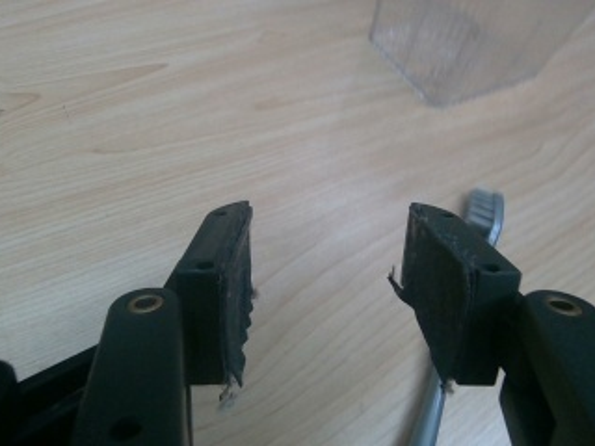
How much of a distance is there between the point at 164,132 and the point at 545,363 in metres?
0.202

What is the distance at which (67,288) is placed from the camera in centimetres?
16.6

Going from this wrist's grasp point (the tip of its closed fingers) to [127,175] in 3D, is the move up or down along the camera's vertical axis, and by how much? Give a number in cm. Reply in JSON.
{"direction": "up", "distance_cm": 3.1}

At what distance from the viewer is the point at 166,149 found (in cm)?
21.0

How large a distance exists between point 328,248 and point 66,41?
203 mm

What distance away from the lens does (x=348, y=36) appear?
11.11 inches

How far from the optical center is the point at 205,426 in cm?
14.7

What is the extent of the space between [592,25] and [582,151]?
0.520ft

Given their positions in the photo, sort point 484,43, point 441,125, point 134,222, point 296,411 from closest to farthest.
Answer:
point 296,411, point 134,222, point 484,43, point 441,125

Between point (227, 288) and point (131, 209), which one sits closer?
point (227, 288)

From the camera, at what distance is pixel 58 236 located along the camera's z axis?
0.177 m

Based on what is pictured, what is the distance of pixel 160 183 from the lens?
0.652ft

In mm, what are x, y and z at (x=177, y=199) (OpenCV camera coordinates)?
(-58, -11, 195)

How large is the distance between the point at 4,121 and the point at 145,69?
8.0cm

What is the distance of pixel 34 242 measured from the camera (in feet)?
0.571

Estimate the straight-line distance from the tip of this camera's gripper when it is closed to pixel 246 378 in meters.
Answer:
0.075

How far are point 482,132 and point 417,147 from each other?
48 mm

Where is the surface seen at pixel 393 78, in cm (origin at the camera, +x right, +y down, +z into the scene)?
(6.3, -9.4, 26.5)

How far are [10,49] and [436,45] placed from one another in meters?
0.248

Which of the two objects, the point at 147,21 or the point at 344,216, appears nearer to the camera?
the point at 344,216

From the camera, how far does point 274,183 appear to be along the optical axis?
20.8 cm

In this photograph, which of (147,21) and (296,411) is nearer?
(296,411)

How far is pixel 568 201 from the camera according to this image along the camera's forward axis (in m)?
0.230

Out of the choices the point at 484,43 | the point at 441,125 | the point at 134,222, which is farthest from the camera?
the point at 441,125

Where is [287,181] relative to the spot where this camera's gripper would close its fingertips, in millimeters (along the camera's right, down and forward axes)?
(-13, -29, 96)

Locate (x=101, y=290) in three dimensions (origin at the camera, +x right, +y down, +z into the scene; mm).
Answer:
(-82, 28, 167)

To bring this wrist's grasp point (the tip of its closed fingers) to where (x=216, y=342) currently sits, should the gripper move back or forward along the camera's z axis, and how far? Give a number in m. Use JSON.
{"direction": "back", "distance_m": 0.036}
